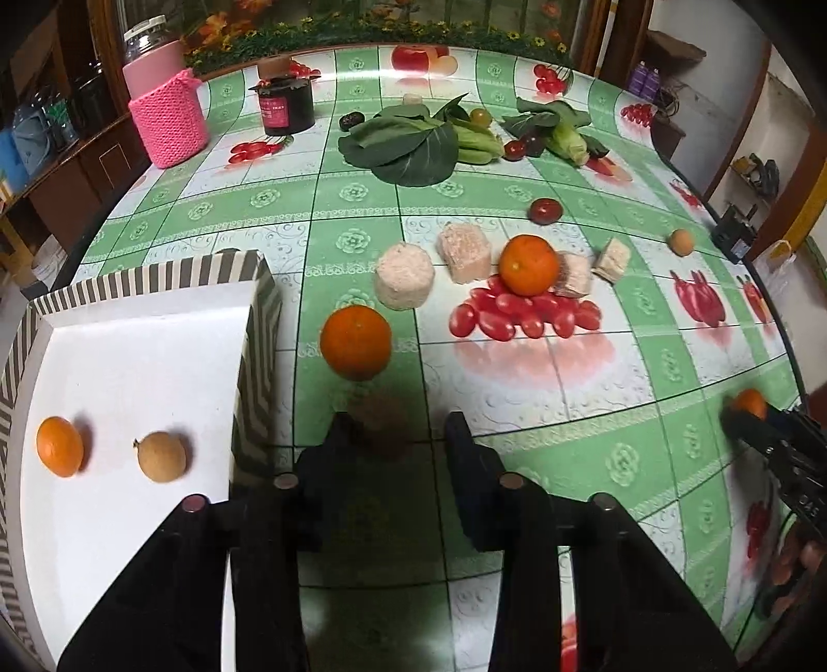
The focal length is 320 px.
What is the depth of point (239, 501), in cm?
7.3
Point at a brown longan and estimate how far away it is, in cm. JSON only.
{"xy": [161, 457], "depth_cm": 9.6}
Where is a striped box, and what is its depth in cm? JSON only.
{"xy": [256, 331], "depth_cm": 11.7}
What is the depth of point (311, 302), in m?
0.160
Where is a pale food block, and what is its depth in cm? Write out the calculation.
Position in the image: (404, 275)
Edge pixels: (404, 243), (404, 310)
Size in the image = 310 - 243 = 67 px
Physical size ≈ 3.4 cm
Depth = focal length * physical size / size in the image = 320 * 3.4 / 67 = 16.2 cm
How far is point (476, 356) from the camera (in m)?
0.148
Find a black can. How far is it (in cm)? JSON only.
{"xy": [286, 105], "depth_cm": 23.9}
